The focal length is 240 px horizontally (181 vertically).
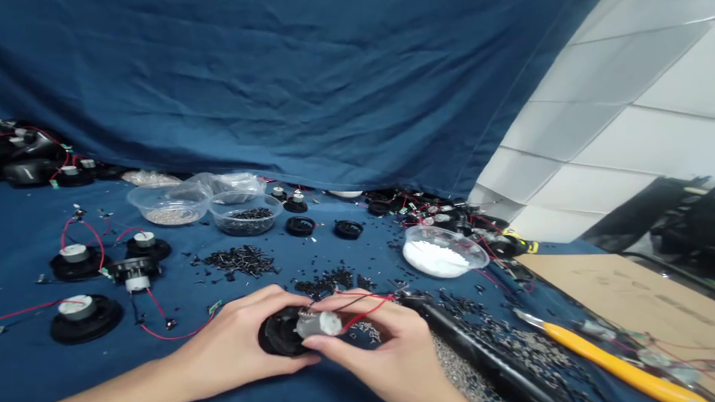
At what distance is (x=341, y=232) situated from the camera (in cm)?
48.8

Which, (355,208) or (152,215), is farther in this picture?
(355,208)

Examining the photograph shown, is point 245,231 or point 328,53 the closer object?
point 245,231

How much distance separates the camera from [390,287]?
1.269 feet

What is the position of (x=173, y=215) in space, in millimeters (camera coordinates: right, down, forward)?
(-351, 36, 395)

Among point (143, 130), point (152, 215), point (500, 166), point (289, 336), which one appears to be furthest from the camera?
point (500, 166)

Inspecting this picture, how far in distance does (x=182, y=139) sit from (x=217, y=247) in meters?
0.337

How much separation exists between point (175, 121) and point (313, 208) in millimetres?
395

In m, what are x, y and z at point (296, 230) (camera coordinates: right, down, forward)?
(-0.119, 0.077, 0.454)

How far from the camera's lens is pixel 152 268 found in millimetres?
251

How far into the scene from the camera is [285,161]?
0.554 metres

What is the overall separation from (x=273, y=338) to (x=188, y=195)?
43.8 centimetres

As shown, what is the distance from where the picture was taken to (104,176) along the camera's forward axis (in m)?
0.442

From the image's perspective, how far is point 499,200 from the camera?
27.12 inches

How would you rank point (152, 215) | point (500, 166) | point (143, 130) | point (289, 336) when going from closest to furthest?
point (289, 336)
point (152, 215)
point (143, 130)
point (500, 166)

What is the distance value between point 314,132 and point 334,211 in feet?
0.824

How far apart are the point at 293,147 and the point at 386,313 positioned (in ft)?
1.638

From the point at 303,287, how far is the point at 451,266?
0.261 metres

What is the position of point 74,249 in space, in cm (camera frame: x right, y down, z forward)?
(-35.0, 8.0, 22.5)

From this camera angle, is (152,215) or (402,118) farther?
(402,118)

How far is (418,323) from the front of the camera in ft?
0.608

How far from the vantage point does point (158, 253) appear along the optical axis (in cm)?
29.1

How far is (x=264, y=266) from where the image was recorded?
0.345 metres
